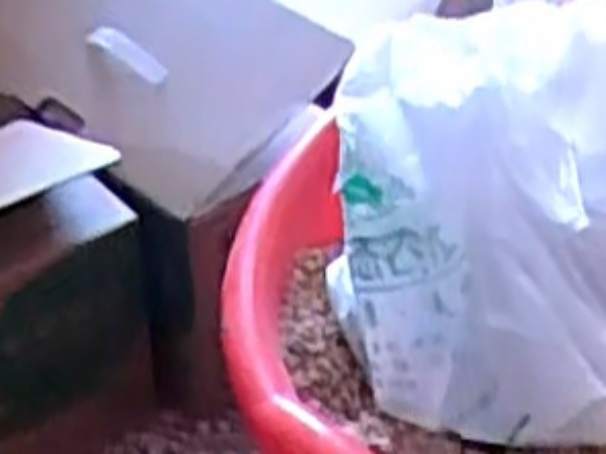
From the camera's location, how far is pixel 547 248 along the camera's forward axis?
90.2 cm

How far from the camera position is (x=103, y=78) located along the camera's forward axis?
148.2 centimetres

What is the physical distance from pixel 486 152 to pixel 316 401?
199 mm

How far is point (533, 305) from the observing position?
894mm

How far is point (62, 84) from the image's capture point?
1501 mm

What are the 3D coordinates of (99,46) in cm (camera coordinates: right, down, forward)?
(-20.3, -18.0, 145.3)

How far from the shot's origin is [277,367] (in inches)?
35.86

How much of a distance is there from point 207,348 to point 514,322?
53.5 centimetres

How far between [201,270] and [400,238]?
48.7cm

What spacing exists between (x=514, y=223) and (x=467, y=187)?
60 millimetres

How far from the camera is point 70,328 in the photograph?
1.242 metres

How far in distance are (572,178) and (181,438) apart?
21.66 inches

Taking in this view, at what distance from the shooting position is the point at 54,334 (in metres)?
1.232

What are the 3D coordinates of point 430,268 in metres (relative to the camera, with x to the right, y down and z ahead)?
(0.075, 0.025, 0.848)

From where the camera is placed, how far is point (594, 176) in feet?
3.103

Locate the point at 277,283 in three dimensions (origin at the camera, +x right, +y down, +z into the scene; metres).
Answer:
(-0.019, 0.041, 1.055)

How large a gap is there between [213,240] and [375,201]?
433 millimetres

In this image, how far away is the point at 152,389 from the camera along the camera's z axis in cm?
131.9

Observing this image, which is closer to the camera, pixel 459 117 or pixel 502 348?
pixel 459 117

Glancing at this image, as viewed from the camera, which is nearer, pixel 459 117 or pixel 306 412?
pixel 459 117
